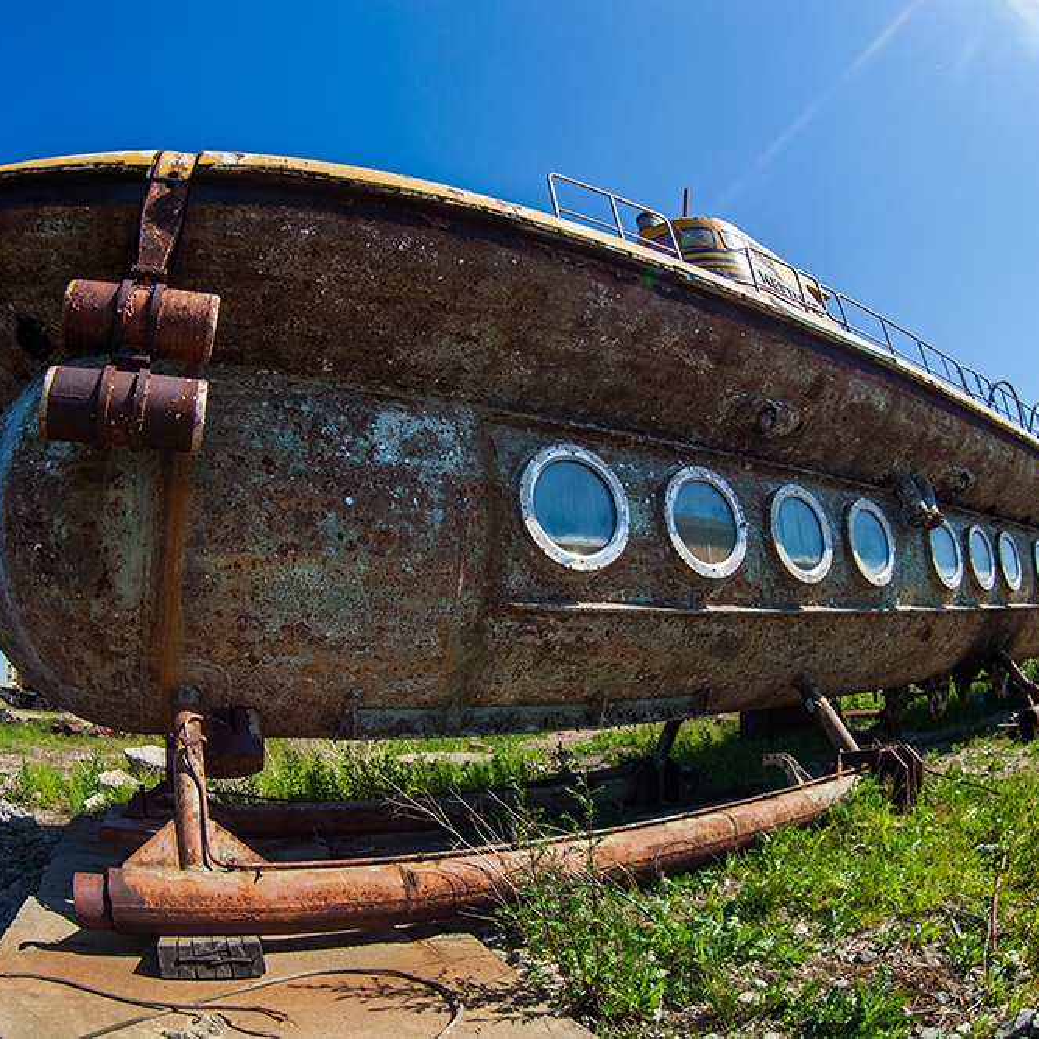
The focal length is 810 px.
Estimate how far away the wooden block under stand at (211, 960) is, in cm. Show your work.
Edge pixels: (157, 957), (264, 957)
True span ≈ 39.2 cm
Apparent span = 264 - 157 = 107 px
Distance = focal length × true span / apparent span = 810 × 39.2 / 107 = 296.7 cm
